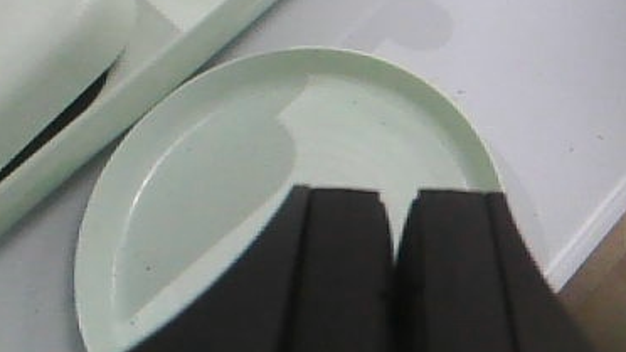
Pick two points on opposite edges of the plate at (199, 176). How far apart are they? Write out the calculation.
Actual size ~ 17.2 cm
Opposite edges: (77, 249), (442, 96)
Size in the image = sqrt((442 - 77)**2 + (249 - 96)**2) = 396 px
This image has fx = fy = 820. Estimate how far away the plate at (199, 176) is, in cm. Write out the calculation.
Distance = focal length * actual size / size in the image = 820 * 17.2 / 396 = 35.6 cm
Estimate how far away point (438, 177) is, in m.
0.379
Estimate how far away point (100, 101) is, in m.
0.344
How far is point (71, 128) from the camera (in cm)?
33.9
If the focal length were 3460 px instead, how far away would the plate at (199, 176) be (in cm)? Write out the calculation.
Distance = focal length * actual size / size in the image = 3460 * 17.2 / 396 = 150.3 cm
